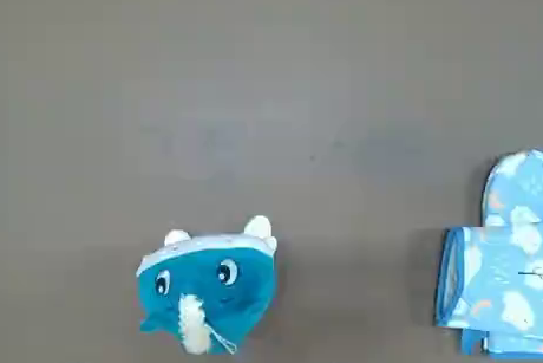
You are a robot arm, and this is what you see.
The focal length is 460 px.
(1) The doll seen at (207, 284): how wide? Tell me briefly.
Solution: Looks like 13.8 centimeters.
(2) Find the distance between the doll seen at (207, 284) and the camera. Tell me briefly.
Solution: I'd say 40.8 centimeters.
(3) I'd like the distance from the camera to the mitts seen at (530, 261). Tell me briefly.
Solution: 55.3 centimeters from the camera.
